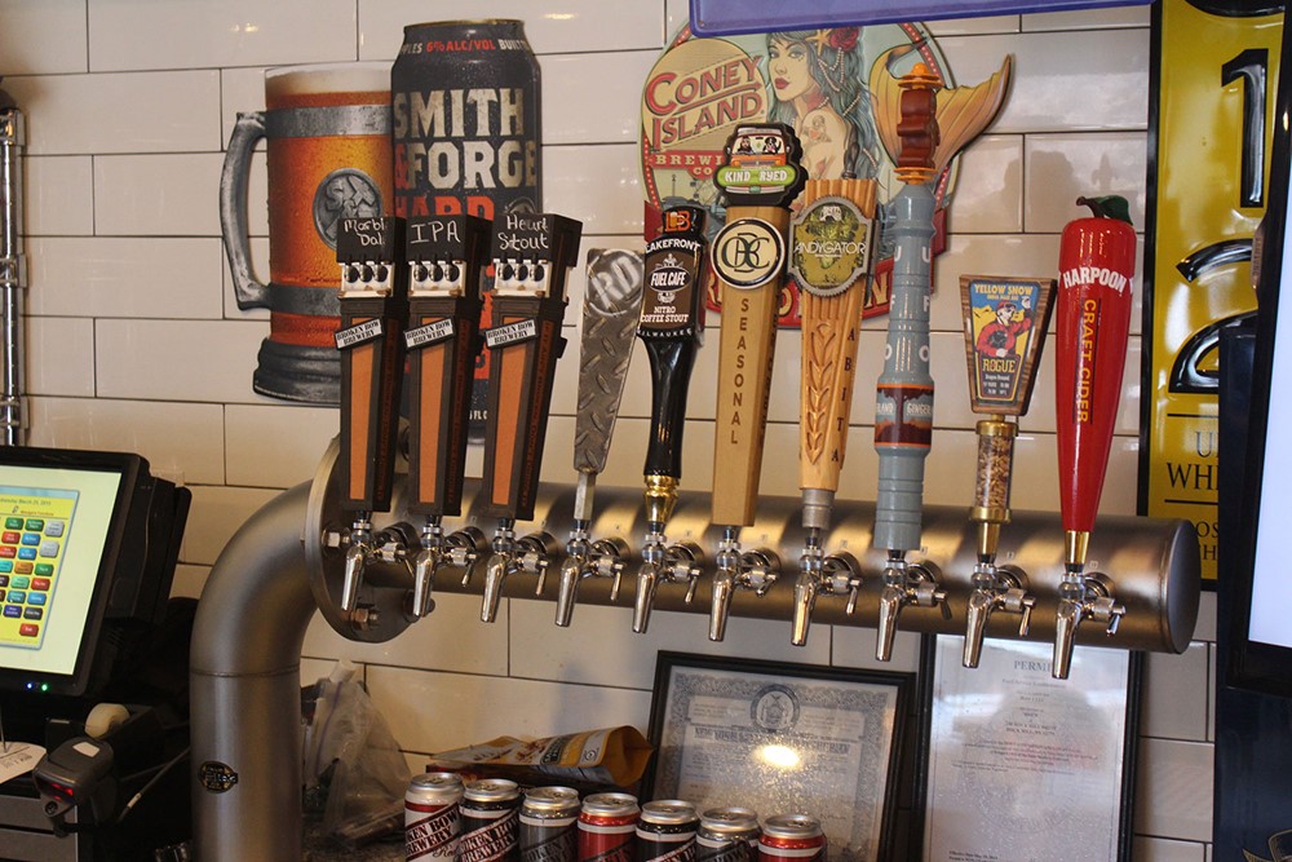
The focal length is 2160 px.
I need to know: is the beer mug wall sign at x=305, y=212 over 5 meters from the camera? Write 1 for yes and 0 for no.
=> 0
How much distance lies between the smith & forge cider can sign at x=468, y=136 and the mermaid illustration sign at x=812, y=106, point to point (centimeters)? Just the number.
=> 42.3
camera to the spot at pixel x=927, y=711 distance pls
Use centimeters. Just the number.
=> 236.6
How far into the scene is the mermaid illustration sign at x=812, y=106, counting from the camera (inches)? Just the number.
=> 96.5
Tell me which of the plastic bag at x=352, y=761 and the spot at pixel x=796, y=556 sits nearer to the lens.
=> spot at pixel x=796, y=556
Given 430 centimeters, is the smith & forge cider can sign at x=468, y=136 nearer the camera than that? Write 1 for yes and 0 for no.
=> 1
